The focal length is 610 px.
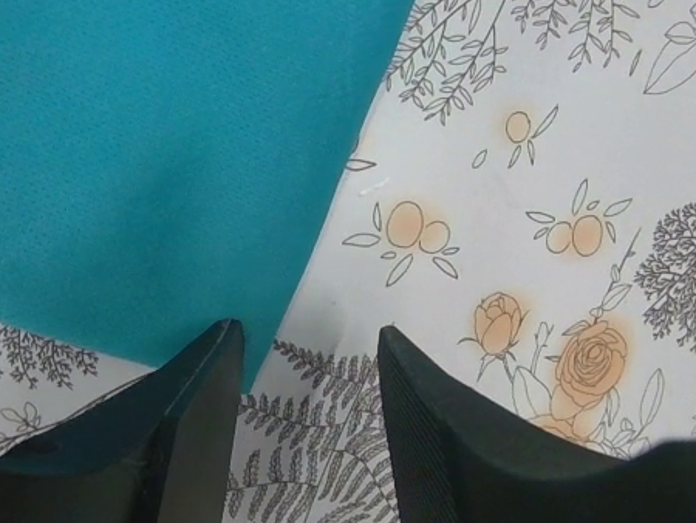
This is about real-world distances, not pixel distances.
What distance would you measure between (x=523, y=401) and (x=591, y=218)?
0.060m

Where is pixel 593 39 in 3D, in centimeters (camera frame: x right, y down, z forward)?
(7.0, -6.3, 17.6)

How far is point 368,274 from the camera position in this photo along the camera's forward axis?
0.168 meters

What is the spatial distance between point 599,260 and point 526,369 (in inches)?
1.60

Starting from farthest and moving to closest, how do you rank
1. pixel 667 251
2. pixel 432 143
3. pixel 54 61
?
pixel 667 251 > pixel 432 143 > pixel 54 61

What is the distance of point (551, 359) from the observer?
19.5 cm

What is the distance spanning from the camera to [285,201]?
5.94 inches

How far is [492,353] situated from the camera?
187mm

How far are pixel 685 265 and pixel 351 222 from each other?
11.8 centimetres

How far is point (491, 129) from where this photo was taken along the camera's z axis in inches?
6.76

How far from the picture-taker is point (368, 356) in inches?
6.83

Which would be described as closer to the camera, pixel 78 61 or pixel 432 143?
pixel 78 61

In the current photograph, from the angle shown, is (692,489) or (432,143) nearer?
(692,489)

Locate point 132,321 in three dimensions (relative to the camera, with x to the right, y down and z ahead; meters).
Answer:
(-0.052, 0.014, 0.144)

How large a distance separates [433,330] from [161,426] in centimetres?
10.9

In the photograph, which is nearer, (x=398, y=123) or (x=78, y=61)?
(x=78, y=61)

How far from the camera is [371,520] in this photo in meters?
0.185

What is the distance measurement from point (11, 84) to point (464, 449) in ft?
0.367

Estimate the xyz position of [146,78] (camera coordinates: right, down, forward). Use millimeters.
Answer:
(-44, -40, 130)

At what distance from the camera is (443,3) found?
160 millimetres

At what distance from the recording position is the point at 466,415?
0.293 ft

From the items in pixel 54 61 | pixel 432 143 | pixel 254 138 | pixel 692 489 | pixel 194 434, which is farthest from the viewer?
pixel 432 143

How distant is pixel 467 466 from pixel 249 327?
0.318 ft
